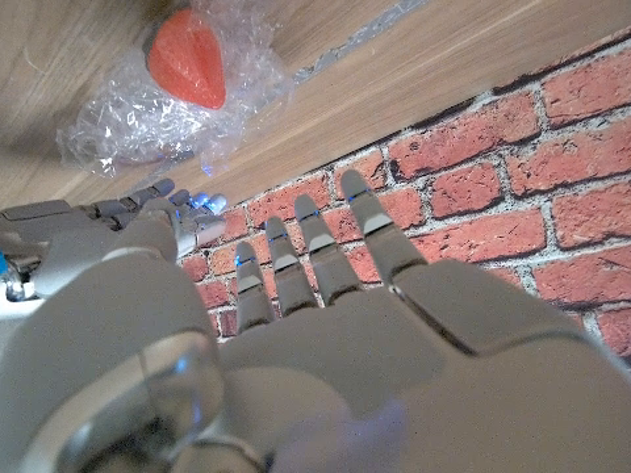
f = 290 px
nearest pick (the spot at 538,114, the spot at 393,29) ... the spot at 393,29
the spot at 538,114 → the spot at 583,44 length ... 7.3 cm
farther one between the spot at 19,26 and the spot at 583,44 ... the spot at 583,44
the spot at 352,141 depth ... 46.7 cm
depth at the spot at 588,138 ... 41.4 cm
depth at the spot at 546,151 ... 42.7 cm
dist the spot at 393,29 to the spot at 588,138 ... 31.1 cm
the spot at 19,26 to the spot at 546,151 straight line ... 52.8 cm
